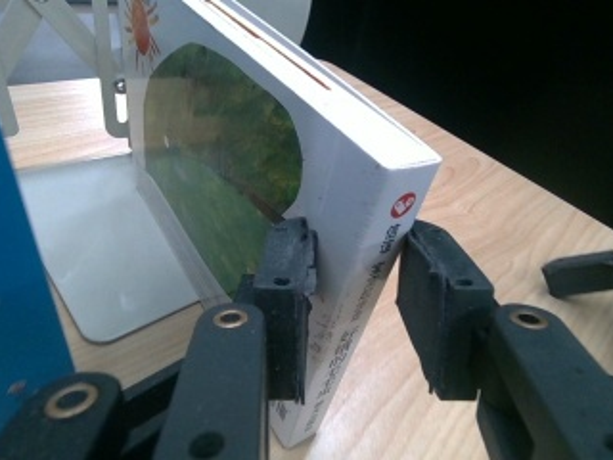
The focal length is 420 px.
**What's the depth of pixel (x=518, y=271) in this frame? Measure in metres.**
0.275 m

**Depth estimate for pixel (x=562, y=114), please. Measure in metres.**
0.709 m

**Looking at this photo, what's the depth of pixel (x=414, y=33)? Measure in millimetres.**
1045 mm

